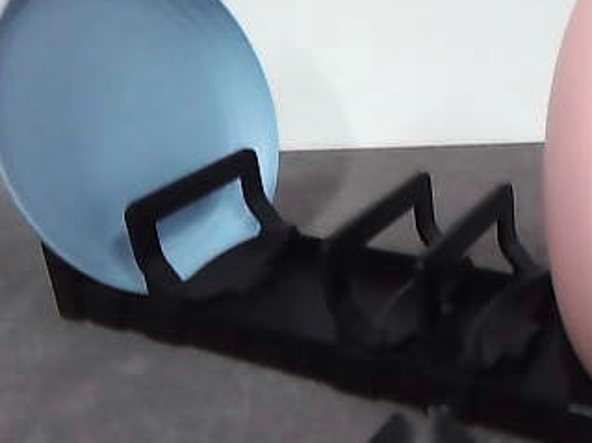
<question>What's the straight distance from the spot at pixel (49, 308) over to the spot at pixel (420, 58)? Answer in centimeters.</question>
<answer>36.4 cm</answer>
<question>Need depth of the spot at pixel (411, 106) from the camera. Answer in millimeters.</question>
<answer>728 mm</answer>
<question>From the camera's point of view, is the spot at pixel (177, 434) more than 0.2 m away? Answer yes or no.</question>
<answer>Yes</answer>
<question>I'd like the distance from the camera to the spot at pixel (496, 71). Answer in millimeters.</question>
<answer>702 mm</answer>
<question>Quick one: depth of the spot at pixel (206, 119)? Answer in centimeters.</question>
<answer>55.1 cm</answer>
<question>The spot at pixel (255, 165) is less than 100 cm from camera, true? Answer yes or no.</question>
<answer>Yes</answer>
